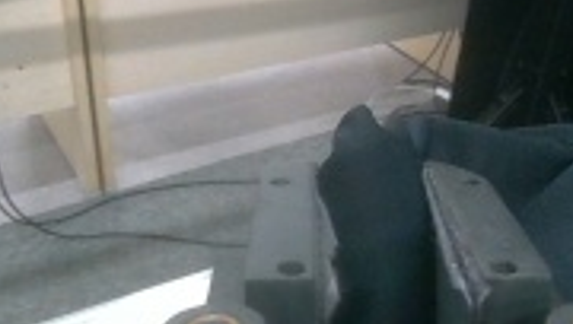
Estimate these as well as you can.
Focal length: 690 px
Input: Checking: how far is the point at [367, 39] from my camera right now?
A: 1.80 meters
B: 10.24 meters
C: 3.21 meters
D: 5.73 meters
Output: A: 1.80 meters
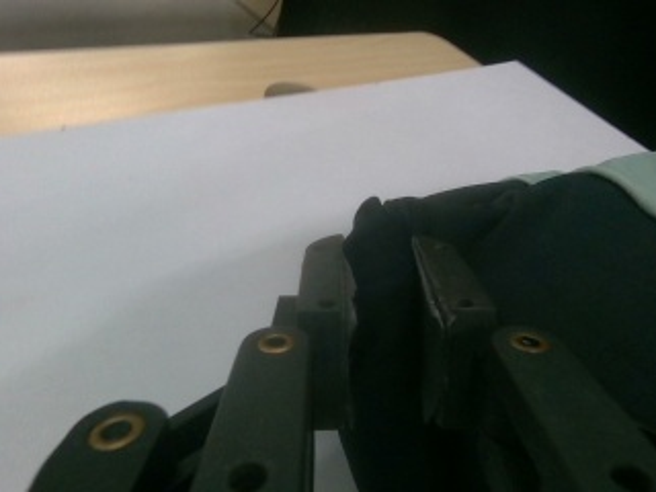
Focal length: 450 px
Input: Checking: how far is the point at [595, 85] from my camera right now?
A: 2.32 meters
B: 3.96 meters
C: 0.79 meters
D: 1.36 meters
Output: C: 0.79 meters
